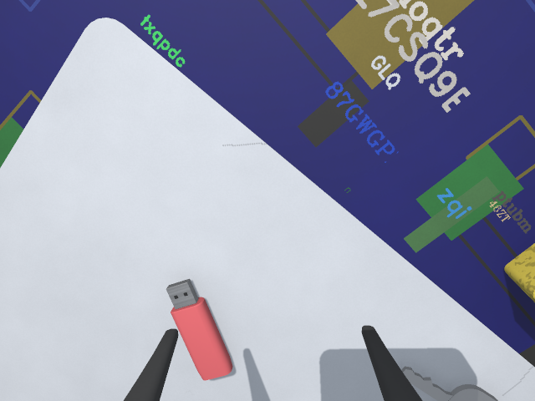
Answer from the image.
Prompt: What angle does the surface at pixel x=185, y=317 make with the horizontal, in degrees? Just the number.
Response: 0

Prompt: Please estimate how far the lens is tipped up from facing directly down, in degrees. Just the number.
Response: 16

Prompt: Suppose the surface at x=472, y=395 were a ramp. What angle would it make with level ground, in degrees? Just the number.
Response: 0

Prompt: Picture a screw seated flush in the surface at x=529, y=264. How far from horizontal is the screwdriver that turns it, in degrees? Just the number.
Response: 0

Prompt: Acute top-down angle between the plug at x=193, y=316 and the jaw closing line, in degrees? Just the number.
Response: 71

